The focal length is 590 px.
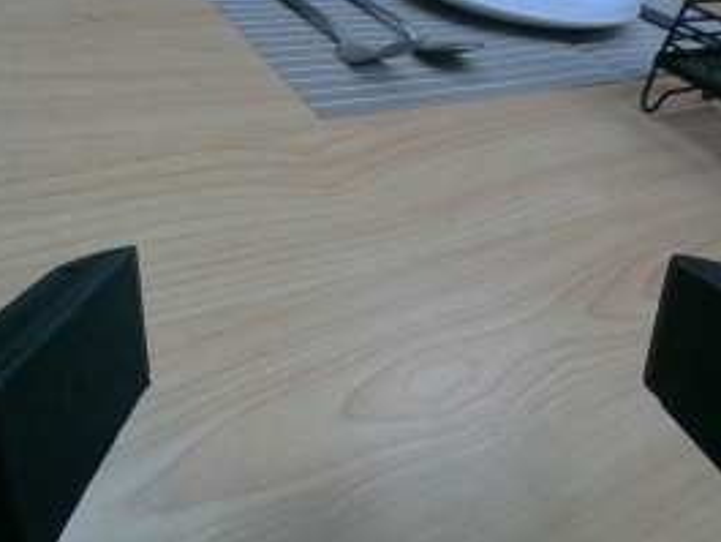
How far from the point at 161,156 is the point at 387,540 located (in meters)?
0.166

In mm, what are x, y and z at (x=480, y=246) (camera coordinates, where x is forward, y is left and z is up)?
(220, -44, 9)

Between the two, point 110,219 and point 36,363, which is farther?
point 110,219

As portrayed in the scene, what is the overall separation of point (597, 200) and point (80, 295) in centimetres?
23.3

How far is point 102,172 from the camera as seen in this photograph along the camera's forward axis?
215mm

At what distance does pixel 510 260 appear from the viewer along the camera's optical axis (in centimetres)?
21.8

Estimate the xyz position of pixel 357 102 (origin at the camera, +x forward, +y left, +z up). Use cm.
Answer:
(29.0, 0.2, 8.3)

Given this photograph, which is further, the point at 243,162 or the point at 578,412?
the point at 243,162

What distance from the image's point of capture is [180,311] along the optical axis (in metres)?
0.173

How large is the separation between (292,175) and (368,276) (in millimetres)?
61

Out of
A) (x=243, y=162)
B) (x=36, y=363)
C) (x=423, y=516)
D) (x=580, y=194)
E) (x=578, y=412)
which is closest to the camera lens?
(x=36, y=363)

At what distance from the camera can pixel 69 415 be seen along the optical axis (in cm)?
7.4

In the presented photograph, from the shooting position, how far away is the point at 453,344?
0.182 metres

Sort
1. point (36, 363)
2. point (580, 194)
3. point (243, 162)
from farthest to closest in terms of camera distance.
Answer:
point (580, 194) → point (243, 162) → point (36, 363)

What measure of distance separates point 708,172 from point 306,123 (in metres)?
0.201

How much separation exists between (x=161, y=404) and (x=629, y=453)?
0.126 metres

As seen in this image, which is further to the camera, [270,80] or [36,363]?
[270,80]

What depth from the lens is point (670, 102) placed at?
358mm

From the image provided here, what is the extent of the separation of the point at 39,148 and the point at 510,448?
198 millimetres

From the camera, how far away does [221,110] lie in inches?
10.37

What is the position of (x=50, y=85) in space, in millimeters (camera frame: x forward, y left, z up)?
(255, 138, 82)

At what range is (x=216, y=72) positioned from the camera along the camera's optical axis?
0.289m

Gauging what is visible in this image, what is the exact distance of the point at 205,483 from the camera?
5.36 inches
